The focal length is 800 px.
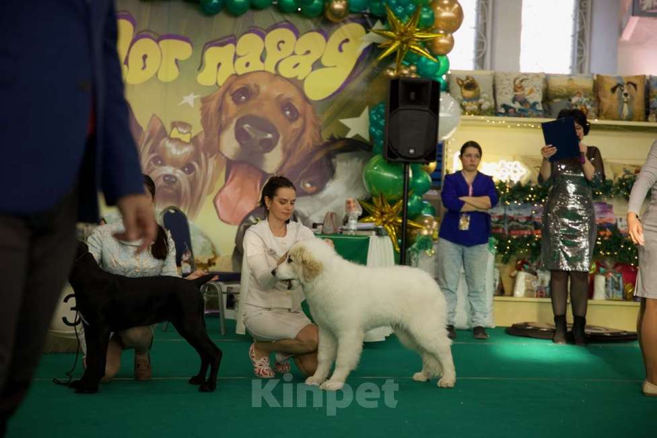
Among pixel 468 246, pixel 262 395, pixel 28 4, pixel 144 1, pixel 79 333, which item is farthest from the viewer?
pixel 144 1

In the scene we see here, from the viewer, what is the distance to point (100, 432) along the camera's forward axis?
127 inches

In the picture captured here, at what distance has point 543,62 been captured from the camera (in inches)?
464

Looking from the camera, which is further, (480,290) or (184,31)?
(184,31)

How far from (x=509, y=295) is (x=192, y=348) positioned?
3.73 m

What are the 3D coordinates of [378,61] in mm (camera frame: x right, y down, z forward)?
(543, -1704, 8664)

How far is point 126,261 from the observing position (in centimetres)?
423

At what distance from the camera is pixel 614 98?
8.44 metres

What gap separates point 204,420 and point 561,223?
4.15m

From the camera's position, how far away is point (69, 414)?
3559 millimetres

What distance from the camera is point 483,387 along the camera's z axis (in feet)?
14.9

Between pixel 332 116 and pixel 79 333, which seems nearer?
pixel 79 333

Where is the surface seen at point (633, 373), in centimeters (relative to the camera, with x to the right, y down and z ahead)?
(200, 101, 525)

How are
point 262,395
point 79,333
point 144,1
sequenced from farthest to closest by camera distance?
point 144,1 → point 79,333 → point 262,395

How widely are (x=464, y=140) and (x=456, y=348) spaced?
2.91 m

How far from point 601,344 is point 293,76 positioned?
13.8 ft

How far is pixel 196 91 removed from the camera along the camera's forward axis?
8.53 metres

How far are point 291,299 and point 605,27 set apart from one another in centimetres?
880

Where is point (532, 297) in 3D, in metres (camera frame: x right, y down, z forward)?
(2.03, 0.79, 7.98)

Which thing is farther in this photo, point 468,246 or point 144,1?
point 144,1

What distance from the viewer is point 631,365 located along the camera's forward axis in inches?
220

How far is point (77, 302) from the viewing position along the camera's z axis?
393cm

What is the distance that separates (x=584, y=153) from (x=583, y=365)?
192cm
